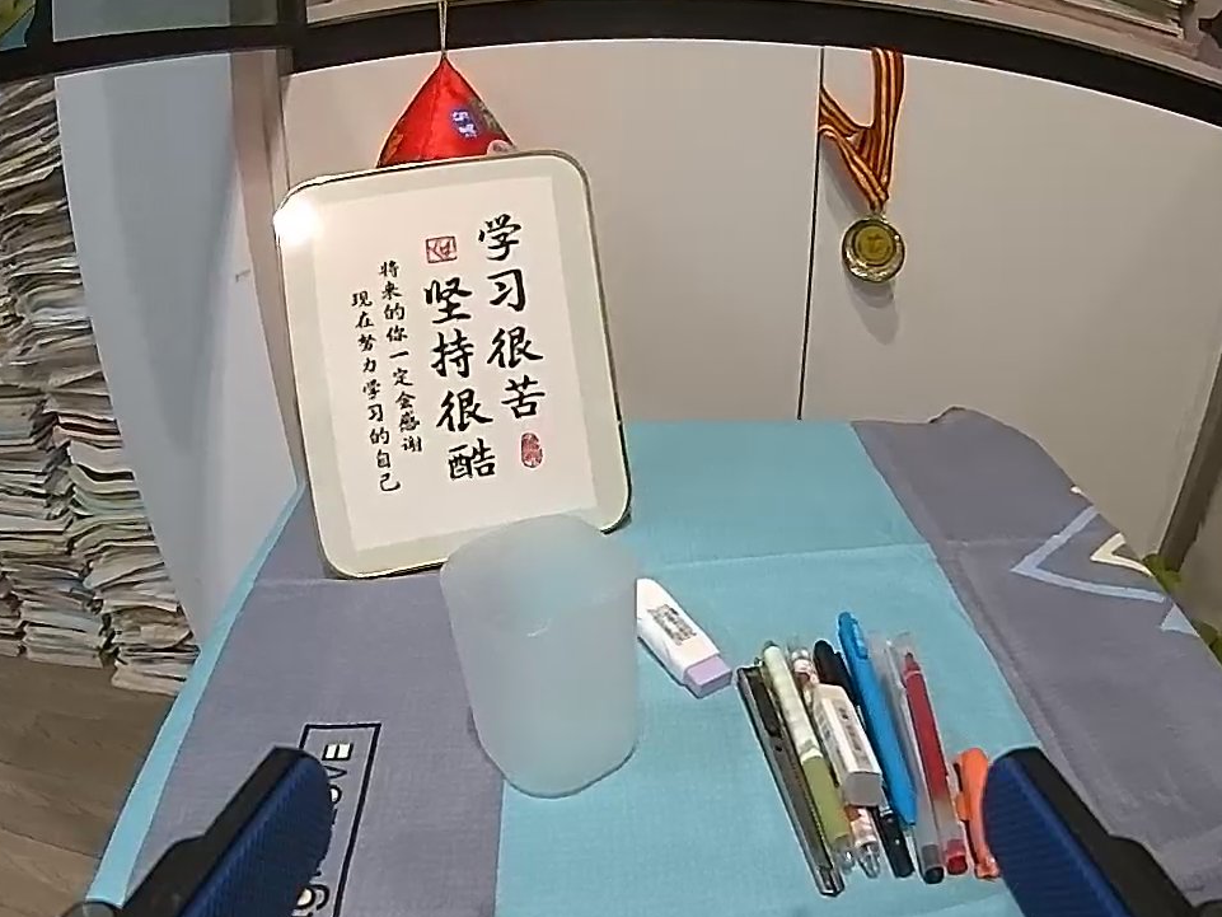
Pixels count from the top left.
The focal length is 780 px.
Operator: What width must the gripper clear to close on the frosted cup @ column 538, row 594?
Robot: 6.7 centimeters
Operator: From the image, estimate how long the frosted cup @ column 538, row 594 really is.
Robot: 11.3 centimeters
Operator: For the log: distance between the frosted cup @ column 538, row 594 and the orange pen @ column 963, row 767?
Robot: 20.2 centimeters
